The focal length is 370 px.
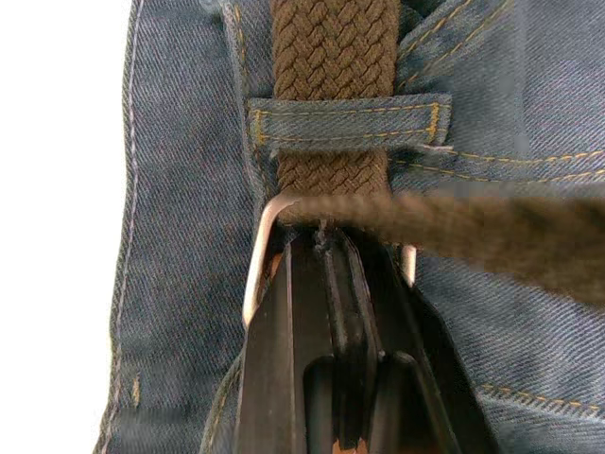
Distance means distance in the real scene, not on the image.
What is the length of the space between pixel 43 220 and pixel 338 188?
9.4 centimetres

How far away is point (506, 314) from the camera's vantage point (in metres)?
0.100

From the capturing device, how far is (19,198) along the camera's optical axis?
0.119 metres

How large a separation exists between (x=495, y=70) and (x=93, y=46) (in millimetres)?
129

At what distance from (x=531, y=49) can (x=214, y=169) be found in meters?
0.101

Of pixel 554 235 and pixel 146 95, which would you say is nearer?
pixel 554 235

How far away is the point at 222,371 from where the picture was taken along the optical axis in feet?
0.338

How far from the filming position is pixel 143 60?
0.116 m

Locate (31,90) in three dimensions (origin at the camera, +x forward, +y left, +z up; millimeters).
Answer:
(124, 91, 45)

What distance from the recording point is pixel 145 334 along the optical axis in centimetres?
10.7

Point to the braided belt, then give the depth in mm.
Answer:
(331, 47), 93 mm

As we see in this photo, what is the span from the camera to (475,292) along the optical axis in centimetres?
10.1

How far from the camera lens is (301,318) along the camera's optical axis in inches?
2.39

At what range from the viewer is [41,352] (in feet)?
0.371

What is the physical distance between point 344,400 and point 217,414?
0.053m

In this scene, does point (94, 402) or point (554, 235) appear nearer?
point (554, 235)

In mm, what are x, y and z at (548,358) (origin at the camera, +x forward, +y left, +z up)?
(99, -67, -37)

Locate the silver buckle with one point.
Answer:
[261, 254]
